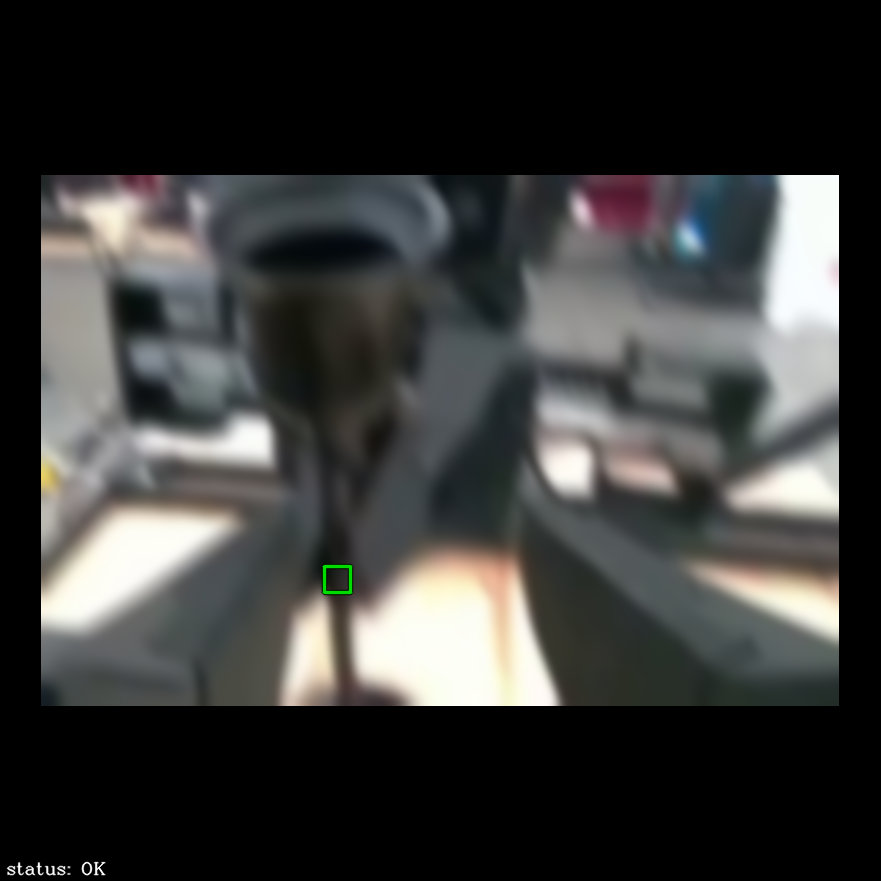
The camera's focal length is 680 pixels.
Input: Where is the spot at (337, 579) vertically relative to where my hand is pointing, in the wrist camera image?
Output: 2.1 cm down
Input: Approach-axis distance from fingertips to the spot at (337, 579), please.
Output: 1.7 cm
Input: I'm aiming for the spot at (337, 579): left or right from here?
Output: left
